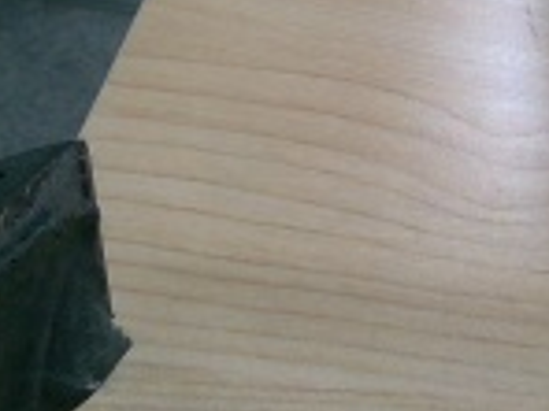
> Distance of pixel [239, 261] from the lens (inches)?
6.2 in
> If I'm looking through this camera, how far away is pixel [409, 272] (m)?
0.158 m
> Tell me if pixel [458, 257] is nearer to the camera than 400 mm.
yep
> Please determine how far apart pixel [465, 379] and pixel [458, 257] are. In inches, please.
1.1 in
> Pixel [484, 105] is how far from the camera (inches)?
7.8 in
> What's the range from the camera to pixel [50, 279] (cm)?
8.4 cm
